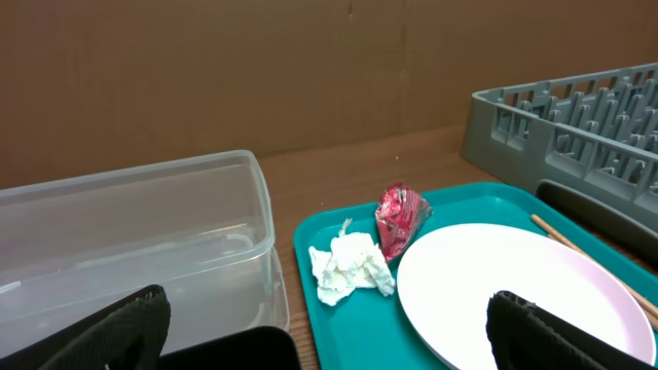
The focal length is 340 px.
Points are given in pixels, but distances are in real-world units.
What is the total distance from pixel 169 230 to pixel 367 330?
25.4 centimetres

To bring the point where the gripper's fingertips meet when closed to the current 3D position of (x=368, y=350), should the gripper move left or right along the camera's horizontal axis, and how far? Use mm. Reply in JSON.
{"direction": "right", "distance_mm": 31}

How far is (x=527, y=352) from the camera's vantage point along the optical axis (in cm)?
7.8

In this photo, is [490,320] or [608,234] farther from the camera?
[608,234]

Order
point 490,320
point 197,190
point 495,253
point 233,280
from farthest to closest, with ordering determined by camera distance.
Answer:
point 197,190
point 495,253
point 233,280
point 490,320

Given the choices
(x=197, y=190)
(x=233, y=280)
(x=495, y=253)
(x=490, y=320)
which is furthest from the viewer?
(x=197, y=190)

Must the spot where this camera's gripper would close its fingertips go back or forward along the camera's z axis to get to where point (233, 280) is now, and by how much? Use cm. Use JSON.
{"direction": "forward", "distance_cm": 16.4}

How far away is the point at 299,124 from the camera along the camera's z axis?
0.612 meters

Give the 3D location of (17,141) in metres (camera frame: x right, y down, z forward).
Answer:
(-0.481, -0.070, 0.509)

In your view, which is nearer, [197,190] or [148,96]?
[197,190]

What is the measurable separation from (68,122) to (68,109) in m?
0.022

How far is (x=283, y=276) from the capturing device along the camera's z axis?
344mm

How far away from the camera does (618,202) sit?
0.348 m

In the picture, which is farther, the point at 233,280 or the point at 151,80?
the point at 151,80

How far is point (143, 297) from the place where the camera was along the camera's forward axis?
3.28 inches

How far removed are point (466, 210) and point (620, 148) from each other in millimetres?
166

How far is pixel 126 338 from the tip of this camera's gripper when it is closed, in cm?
5.0

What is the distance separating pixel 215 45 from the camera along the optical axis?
51.4 centimetres

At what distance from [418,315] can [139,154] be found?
517 mm

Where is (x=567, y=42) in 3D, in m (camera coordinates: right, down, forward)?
(0.492, -0.300, 0.687)

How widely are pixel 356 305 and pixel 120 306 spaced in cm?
25.1

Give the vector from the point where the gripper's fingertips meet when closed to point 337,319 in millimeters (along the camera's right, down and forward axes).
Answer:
(7, 82, 197)

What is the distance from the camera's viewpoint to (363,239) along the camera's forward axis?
1.107 feet

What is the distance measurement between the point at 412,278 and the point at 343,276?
0.209 feet

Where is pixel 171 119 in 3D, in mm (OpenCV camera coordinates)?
(-263, -110, 549)

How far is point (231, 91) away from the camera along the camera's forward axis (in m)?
0.553

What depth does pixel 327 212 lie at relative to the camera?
16.19 inches
